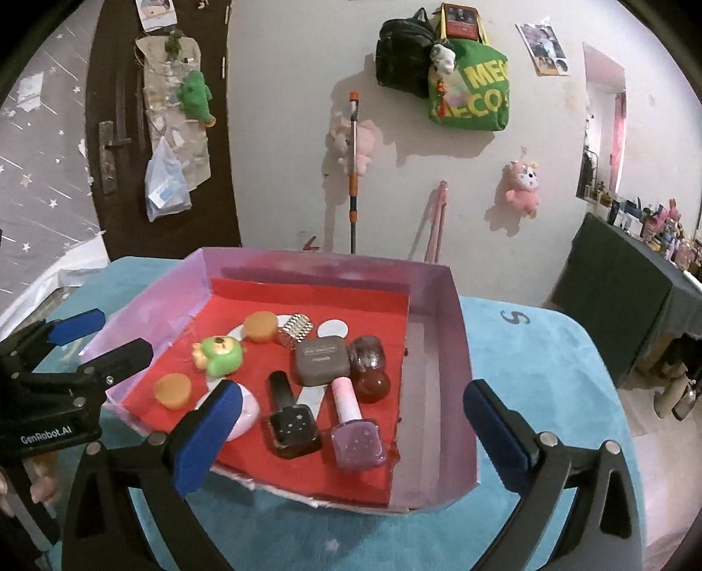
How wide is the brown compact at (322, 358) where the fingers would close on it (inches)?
1.9 inches
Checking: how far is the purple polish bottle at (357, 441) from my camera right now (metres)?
0.164 metres
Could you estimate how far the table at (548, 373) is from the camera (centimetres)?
22.5 centimetres
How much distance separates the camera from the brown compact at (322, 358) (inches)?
9.0 inches
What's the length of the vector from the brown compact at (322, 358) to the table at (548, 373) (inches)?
9.4 inches
